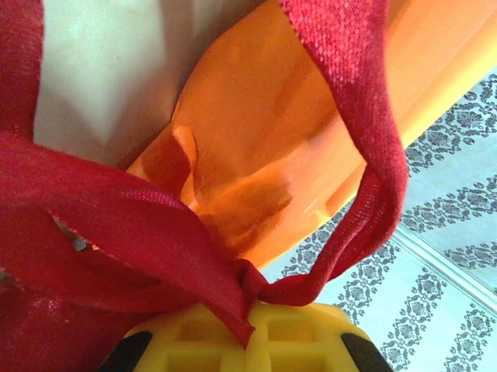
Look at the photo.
Distance of the paper near (264, 140) from the lens? Tell me briefly.

0.068 metres.

Give me the range from the camera to the surface at (278, 14). Tell me briefly.

Maybe 0.064 metres.

What's the depth of the surface at (194, 178) in this frame? Answer in a sentence.

That's 0.079 metres.

Tell me if the surface at (456, 19) is nearer to the camera than 0.04 metres. (yes/no)

no

What's the camera depth reading for the surface at (132, 69)? Answer in a sentence.

It's 0.073 metres away.

More than 0.05 metres between the camera and the surface at (193, 113)? (yes/no)

yes

